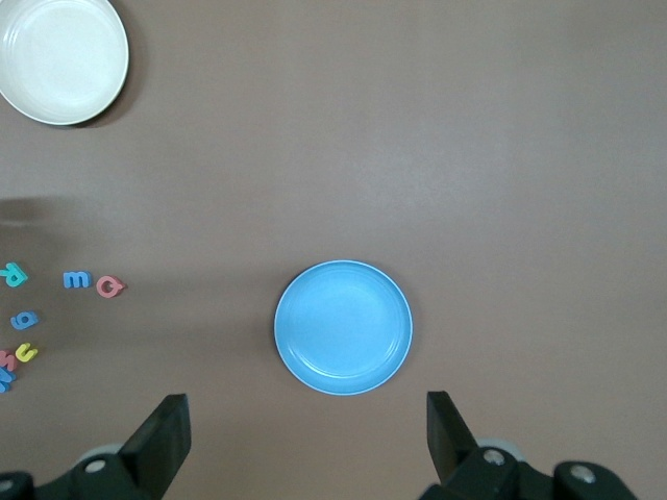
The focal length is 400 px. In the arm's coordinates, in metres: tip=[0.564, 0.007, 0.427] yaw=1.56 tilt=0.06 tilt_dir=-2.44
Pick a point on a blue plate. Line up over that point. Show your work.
Blue plate: at (344, 318)
Spot straight below the gripper: (337, 273)
Gap right in the image ≈ 0.009 m
Gap up in the image ≈ -0.067 m
Image right, in the arm's axes = (cos(yaw), sin(yaw)) = (cos(1.56), sin(1.56)) = (0.011, 1.000)
Image up, in the arm's axes = (-sin(yaw), cos(yaw)) = (-1.000, 0.011)
Move = gap right × image right + gap up × image up = 0.009 × (0.011, 1.000) + (-0.067) × (-1.000, 0.011) = (0.067, 0.008) m
New position = tip + move = (0.564, 0.007) + (0.067, 0.008) = (0.631, 0.015) m
Distance to move = √(0.067² + 0.008²) = 0.067 m
Lined up before the move (within 0.02 m)? 0.067 ≥ 0.02, so no
